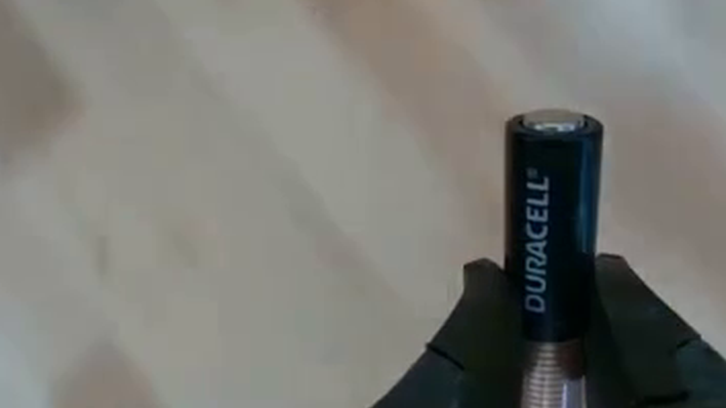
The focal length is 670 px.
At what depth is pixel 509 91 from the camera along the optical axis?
22.5cm

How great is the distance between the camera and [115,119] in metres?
0.263

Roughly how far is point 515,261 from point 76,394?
22.8 centimetres

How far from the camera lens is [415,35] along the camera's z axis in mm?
233

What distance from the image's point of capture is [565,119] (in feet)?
0.297

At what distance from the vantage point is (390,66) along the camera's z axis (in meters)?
0.235

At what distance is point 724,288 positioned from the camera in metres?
0.210

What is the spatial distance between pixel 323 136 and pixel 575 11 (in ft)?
0.321

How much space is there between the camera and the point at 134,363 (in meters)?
0.265

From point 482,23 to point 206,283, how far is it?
13.7cm

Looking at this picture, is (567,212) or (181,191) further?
(181,191)

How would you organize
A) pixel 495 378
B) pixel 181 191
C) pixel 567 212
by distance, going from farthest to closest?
pixel 181 191 > pixel 567 212 > pixel 495 378

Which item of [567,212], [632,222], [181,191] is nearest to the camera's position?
[567,212]

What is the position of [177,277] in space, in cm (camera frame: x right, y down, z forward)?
(-6.7, 2.7, 25.9)

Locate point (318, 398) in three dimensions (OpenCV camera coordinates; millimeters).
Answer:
(-15, 70, 248)

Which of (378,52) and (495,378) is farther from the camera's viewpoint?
(378,52)

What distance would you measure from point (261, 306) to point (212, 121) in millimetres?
70

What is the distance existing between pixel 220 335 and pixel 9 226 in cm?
9.4

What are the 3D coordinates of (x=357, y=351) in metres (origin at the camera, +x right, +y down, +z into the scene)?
(-0.001, 0.053, 0.243)

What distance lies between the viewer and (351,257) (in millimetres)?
242

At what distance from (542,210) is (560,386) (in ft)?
0.083

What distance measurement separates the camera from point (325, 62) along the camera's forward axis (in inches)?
9.50

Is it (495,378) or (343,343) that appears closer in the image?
(495,378)
